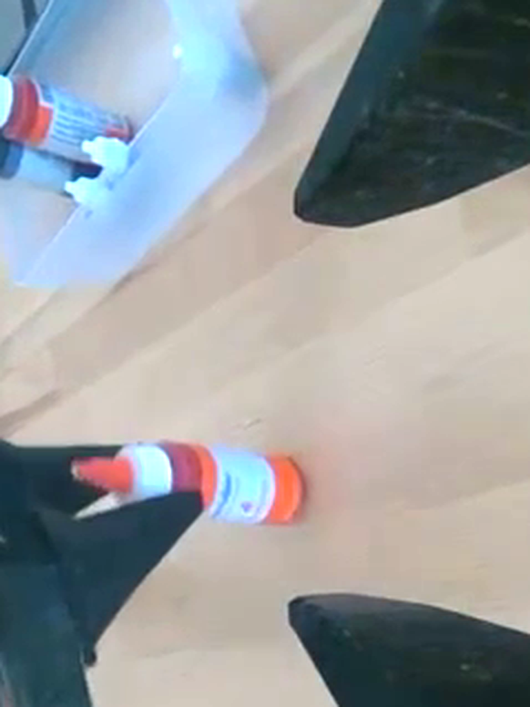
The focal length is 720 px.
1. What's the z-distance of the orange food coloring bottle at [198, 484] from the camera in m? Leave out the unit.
0.318
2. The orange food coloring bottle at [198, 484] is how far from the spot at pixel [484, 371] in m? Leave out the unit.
0.130
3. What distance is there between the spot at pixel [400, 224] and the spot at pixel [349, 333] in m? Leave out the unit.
0.053
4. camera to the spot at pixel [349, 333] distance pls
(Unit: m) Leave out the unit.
0.351
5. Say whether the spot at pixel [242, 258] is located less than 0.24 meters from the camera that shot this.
No.
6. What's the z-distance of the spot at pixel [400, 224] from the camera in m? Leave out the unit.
0.339
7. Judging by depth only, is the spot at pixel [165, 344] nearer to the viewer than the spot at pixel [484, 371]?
No.
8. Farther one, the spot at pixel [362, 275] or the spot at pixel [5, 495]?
spot at pixel [362, 275]
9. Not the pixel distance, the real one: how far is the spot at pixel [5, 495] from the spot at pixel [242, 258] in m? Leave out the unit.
0.196
